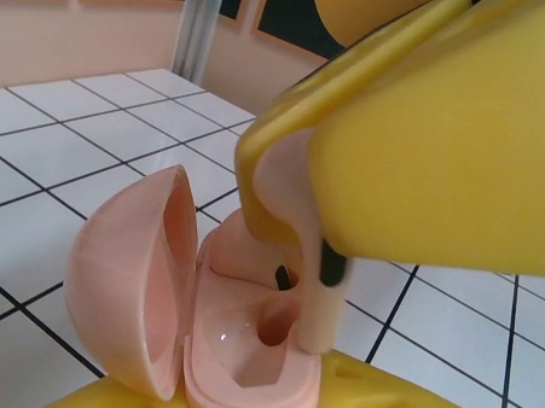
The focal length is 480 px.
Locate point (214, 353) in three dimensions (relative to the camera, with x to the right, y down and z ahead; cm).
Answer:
(-0.9, 2.3, 7.3)

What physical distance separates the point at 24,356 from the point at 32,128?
298mm

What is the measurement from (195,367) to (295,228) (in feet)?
0.082

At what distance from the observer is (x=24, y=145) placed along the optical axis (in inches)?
17.88

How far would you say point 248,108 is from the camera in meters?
0.812

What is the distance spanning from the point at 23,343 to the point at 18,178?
0.610 ft

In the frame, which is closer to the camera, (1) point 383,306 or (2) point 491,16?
(2) point 491,16

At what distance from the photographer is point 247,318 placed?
7.9 cm

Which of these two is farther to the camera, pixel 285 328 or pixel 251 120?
pixel 251 120

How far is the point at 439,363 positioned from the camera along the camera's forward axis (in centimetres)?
38.8

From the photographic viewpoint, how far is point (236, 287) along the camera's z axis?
0.269 ft

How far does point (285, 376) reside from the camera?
68 millimetres

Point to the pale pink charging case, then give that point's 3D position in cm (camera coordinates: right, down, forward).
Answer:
(245, 376), at (-0.4, 2.6, 7.2)

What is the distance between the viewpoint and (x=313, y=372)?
0.226ft

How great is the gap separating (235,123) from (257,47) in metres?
0.169

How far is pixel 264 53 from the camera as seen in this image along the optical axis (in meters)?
0.774

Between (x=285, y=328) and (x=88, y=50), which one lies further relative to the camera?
(x=88, y=50)

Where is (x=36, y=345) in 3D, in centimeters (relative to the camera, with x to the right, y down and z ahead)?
(-14.2, 8.5, 27.6)

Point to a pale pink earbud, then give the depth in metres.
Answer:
(318, 309), 0.065 metres
